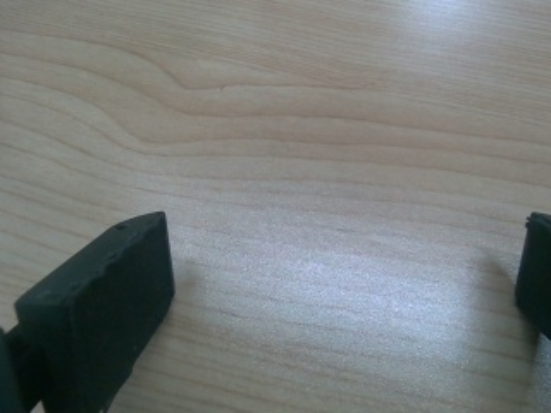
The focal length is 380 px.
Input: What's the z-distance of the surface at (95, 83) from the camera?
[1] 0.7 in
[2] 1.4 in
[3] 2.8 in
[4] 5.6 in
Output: 4
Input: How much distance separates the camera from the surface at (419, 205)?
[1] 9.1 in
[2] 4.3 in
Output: 2
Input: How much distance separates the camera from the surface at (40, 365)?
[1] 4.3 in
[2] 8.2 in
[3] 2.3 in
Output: 3
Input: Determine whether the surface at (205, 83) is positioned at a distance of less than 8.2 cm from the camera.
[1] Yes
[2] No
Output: 2
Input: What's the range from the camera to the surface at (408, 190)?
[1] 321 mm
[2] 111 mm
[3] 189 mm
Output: 2
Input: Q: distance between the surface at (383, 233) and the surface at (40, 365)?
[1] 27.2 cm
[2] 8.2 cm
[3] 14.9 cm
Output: 2
